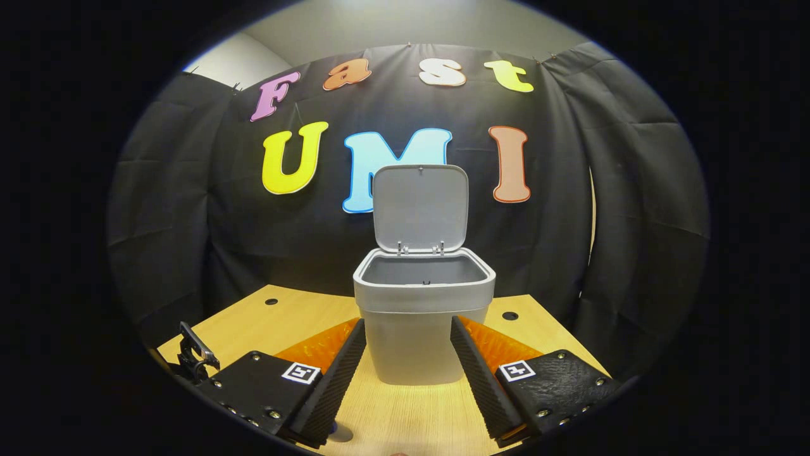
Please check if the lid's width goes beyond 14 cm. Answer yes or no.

yes

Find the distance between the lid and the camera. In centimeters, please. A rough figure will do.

39 cm

